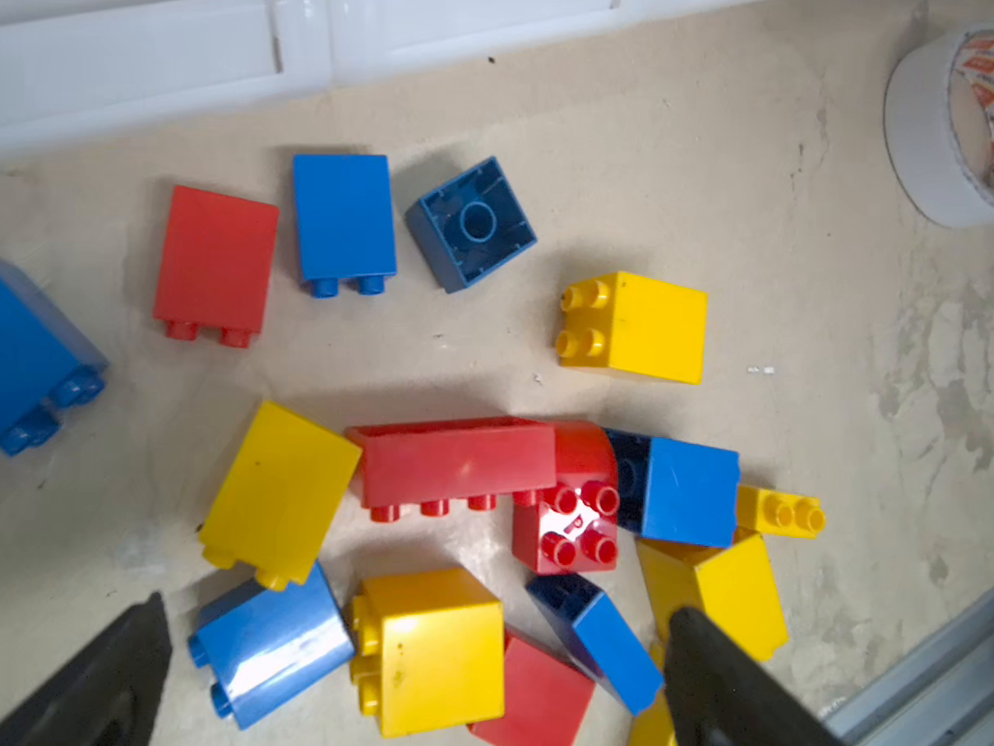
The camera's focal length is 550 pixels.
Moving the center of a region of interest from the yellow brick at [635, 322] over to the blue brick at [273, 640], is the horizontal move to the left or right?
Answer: left
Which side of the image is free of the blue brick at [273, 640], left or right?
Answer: right
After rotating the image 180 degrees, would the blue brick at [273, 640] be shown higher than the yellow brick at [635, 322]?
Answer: yes
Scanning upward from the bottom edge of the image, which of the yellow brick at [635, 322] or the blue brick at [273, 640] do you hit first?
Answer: the blue brick
